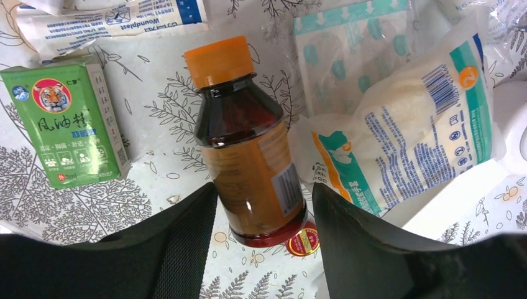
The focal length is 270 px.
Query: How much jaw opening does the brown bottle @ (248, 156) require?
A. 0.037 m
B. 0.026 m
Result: A.
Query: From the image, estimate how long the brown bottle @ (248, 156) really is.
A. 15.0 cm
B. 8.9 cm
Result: B.
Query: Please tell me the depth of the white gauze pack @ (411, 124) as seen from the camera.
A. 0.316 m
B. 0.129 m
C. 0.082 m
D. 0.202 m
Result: B.
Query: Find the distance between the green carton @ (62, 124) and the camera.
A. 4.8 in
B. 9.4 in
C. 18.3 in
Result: A.
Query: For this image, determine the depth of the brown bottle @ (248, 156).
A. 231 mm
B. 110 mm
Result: B.
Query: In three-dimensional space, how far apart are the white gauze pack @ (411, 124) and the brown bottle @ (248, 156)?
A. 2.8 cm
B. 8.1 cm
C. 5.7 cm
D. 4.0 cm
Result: B.
